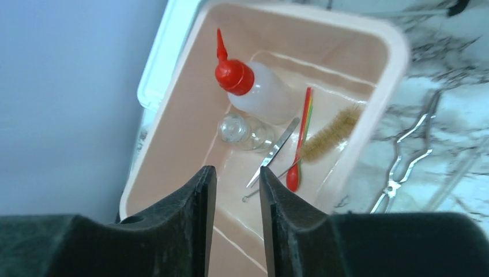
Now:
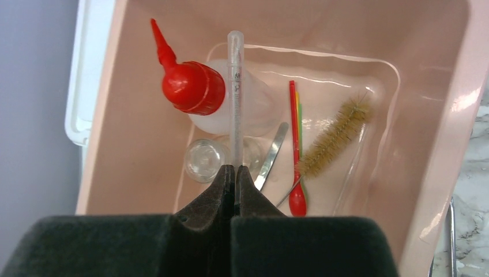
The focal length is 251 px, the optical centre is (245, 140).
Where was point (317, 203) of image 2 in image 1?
[306, 181]
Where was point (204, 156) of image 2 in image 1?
[231, 125]
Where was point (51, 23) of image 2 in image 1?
[144, 13]
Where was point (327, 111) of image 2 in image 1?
[329, 114]
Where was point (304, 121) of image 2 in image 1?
[311, 119]
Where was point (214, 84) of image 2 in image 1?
[247, 76]
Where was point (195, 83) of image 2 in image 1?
[235, 73]
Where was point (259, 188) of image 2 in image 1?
[267, 162]
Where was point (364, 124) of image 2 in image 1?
[352, 128]
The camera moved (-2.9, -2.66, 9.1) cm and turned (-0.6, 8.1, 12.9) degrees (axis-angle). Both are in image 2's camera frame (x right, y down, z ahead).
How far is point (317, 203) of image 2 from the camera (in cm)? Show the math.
In image 1: (306, 181)
Lens distortion: small
Without the rotation = (306, 181) rotated by (0.6, -8.1, -12.9) degrees = (277, 167)
Disparity in x = 277 − 317 = -40 px
Pixels from centre = 277 − 245 = 32 px
Depth = (focal length × move right − pixels from centre × move ahead) ÷ disparity = (251 × (-2.9) − 32 × 9.1) ÷ (-40) = (-727.9 − 291.2) ÷ (-40) = -1019.1 ÷ (-40) = 25.5 cm
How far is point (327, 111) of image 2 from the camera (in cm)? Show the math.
In image 1: (329, 114)
Lens distortion: small
Without the rotation = (329, 114) rotated by (0.6, -8.1, -12.9) degrees = (284, 99)
Disparity in x = 284 − 327 = -43 px
Pixels from centre = 284 − 245 = 39 px
Depth = (focal length × move right − pixels from centre × move ahead) ÷ disparity = (251 × (-2.9) − 39 × 9.1) ÷ (-43) = (-727.9 − 354.9) ÷ (-43) = -1082.8 ÷ (-43) = 25.2 cm
